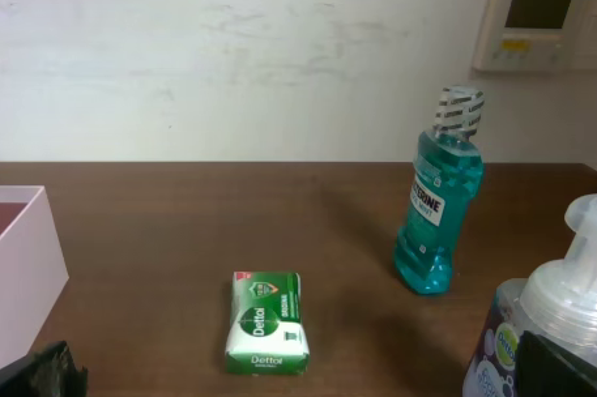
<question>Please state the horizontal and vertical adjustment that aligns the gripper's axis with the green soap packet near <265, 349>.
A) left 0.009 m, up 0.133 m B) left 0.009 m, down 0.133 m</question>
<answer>B</answer>
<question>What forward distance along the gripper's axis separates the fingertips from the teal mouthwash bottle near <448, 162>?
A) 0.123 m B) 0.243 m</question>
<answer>B</answer>
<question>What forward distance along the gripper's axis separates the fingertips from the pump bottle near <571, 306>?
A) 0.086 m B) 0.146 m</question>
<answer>A</answer>
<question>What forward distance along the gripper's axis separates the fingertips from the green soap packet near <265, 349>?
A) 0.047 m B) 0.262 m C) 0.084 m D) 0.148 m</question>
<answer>D</answer>
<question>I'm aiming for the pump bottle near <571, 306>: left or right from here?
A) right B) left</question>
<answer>A</answer>
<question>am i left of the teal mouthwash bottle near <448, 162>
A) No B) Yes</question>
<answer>B</answer>
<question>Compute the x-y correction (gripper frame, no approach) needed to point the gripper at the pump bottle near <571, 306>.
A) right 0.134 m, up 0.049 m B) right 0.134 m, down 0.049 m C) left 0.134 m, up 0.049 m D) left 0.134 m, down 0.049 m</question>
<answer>B</answer>
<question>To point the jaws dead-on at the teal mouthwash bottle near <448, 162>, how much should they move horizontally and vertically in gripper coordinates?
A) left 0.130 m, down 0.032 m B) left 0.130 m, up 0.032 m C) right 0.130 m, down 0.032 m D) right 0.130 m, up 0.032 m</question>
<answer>C</answer>
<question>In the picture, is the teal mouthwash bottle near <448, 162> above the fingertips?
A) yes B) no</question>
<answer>A</answer>
